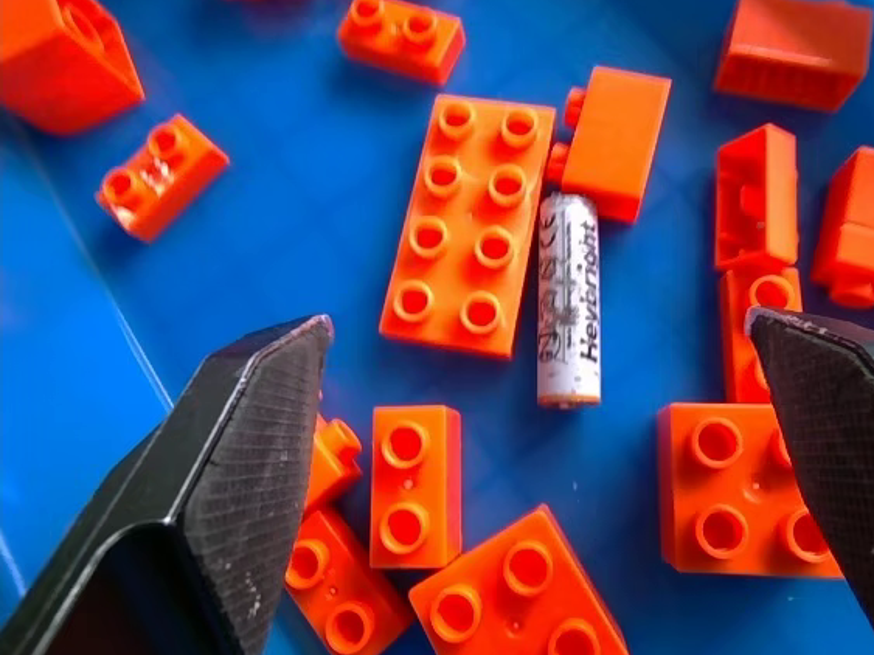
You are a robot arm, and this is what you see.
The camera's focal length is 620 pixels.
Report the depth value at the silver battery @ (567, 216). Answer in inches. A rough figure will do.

5

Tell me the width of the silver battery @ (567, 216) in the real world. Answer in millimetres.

13

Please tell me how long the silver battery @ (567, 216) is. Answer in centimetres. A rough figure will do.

5

